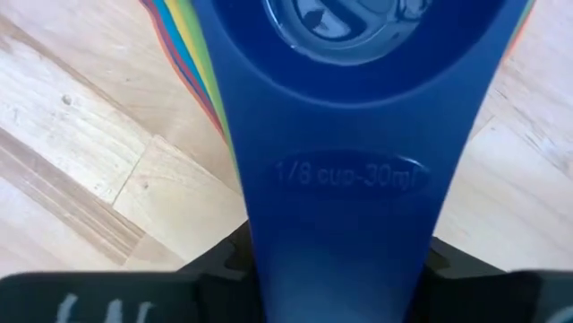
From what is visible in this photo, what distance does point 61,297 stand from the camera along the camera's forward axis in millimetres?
36

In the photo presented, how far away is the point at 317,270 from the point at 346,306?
0.54 inches

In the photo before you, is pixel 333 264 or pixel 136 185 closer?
pixel 333 264

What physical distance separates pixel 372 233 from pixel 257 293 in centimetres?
3.0

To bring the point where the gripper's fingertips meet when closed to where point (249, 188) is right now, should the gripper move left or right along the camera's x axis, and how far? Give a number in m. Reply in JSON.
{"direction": "left", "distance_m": 0.018}

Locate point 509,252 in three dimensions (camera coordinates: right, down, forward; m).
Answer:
(0.098, 0.039, 0.127)

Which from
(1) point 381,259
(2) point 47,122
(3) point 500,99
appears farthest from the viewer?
(2) point 47,122

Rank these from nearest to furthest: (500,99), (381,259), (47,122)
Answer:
(381,259) < (500,99) < (47,122)

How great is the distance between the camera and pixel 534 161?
116mm

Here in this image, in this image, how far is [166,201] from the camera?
5.52 inches

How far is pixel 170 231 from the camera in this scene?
14.4 centimetres

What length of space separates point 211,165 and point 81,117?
0.213ft

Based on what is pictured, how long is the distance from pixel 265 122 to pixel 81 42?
120mm

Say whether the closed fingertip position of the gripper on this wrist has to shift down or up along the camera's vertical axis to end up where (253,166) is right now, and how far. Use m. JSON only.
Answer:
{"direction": "up", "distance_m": 0.018}

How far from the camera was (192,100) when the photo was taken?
4.95 inches

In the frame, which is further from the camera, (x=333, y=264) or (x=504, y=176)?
(x=504, y=176)

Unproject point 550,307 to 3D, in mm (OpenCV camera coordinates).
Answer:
(32, 18, 36)

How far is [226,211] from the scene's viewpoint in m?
0.138

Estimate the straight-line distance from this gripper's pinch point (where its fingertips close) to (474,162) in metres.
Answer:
0.070

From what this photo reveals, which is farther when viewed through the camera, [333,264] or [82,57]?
[82,57]

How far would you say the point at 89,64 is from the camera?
0.415 feet

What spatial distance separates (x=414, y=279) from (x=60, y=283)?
2.50 inches

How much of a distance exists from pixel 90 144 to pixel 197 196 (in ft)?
0.185

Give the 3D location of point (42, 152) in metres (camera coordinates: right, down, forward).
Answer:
(-0.120, -0.006, 0.141)

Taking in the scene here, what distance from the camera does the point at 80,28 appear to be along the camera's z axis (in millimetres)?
123

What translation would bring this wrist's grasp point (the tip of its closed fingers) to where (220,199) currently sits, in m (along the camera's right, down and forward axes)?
(-0.042, -0.002, 0.027)

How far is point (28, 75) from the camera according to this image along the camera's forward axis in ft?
0.430
